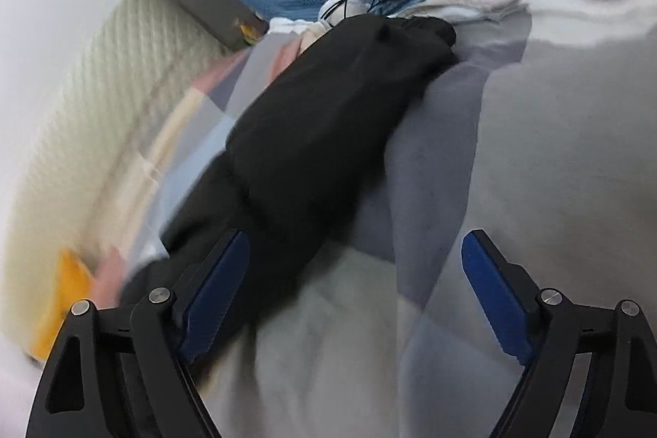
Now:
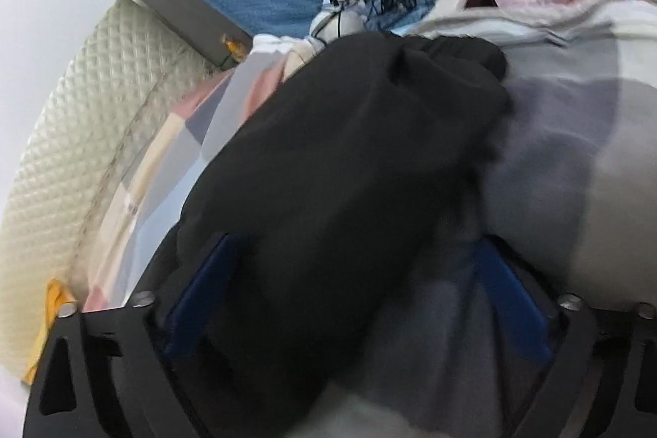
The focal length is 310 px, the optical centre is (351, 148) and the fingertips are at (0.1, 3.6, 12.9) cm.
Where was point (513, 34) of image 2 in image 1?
[465, 15]
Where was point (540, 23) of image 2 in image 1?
[484, 7]
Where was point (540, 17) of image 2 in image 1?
[486, 3]
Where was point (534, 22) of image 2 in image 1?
[481, 7]
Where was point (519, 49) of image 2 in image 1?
[467, 26]
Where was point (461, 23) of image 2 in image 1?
[431, 8]
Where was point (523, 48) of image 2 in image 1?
[470, 25]
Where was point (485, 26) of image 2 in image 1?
[447, 10]
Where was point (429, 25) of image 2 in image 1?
[412, 10]
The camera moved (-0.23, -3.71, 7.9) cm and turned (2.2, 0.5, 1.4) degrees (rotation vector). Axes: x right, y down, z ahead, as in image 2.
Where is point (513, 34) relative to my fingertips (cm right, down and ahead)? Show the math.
Match in image 1: (465, 15)
Lens distortion: too large to triangulate
Depth ≈ 14.6 cm
Right of the camera ≈ 9.0 cm
Down from the camera ≈ -6.3 cm
From the fingertips = (right, down, depth) − fingertips = (9.0, -6.3, 14.6) − (0.1, 3.6, 12.9) = (8.9, -9.9, 1.7) cm
Would the fingertips close on that exact spot? no
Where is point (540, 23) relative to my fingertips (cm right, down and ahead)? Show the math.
Match in image 1: (484, 7)
Lens distortion: too large to triangulate
Depth ≈ 13.5 cm
Right of the camera ≈ 10.2 cm
Down from the camera ≈ -6.8 cm
From the fingertips = (right, down, depth) − fingertips = (10.2, -6.8, 13.5) − (0.1, 3.6, 12.9) = (10.1, -10.4, 0.6) cm
Would the fingertips close on that exact spot? no
